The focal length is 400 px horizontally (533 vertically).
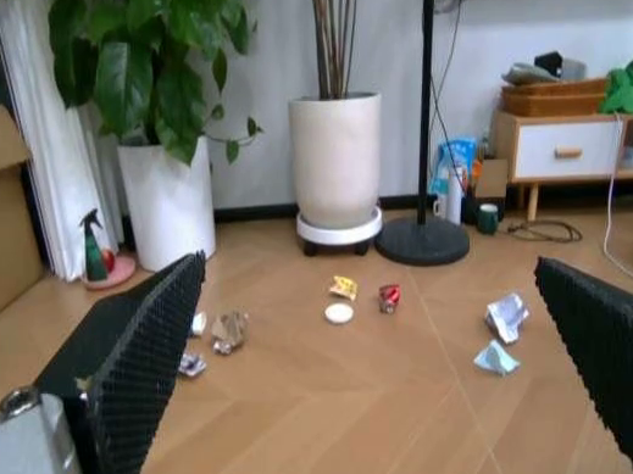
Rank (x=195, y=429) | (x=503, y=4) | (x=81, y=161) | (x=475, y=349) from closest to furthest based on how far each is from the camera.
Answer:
1. (x=195, y=429)
2. (x=475, y=349)
3. (x=81, y=161)
4. (x=503, y=4)

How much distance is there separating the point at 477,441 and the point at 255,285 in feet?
3.099

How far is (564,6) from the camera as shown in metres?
1.978

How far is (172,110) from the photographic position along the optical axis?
1494 millimetres

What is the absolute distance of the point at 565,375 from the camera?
1.022 metres

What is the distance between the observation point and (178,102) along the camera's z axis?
4.899 feet

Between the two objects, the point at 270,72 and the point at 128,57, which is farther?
the point at 270,72

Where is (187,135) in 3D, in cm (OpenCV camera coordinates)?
(-48.9, -28.7, 151.0)

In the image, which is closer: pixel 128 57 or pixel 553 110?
pixel 128 57

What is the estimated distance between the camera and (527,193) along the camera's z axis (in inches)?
81.71

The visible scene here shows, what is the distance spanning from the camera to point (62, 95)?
156.3cm

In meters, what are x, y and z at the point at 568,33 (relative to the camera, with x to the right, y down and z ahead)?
(1.301, -0.786, 2.001)

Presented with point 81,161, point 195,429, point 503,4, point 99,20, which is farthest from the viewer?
point 503,4

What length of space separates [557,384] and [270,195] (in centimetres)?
154.2

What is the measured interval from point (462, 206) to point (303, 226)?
2.661 ft

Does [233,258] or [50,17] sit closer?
[50,17]

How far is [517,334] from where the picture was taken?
1147 mm

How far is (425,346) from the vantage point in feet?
3.825

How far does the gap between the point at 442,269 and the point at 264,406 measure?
877 millimetres

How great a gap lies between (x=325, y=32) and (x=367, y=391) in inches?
43.56

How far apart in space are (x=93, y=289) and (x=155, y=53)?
75.1 cm

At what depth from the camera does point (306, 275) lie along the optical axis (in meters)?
1.596

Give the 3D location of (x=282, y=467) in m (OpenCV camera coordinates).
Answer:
(-0.076, 0.383, 0.853)
